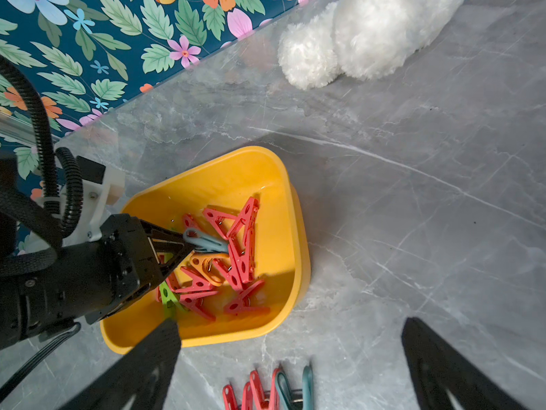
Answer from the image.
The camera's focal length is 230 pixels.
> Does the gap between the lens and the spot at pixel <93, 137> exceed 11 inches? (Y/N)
Y
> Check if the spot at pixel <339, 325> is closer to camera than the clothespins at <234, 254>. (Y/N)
Y
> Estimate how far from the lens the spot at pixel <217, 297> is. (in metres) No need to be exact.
approx. 0.28 metres
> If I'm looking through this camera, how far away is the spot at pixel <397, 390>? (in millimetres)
approx. 187 millimetres
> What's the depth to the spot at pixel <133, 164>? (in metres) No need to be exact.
approx. 0.44 metres
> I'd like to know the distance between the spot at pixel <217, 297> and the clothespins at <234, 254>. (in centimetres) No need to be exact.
approx. 5 centimetres
